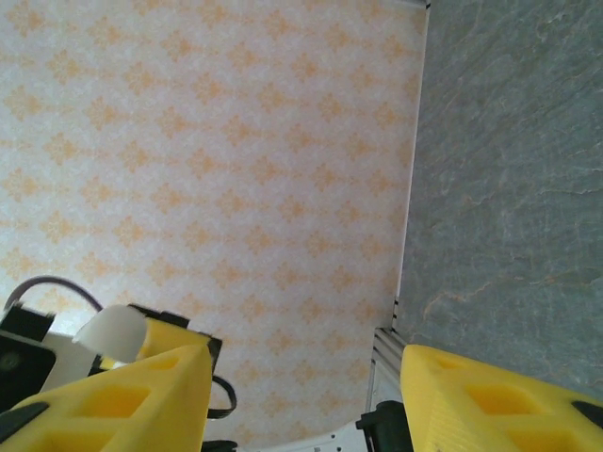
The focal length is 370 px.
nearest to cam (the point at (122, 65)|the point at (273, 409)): The point at (122, 65).
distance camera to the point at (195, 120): 704 millimeters.
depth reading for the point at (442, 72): 639 millimeters.
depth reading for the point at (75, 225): 675 millimeters.
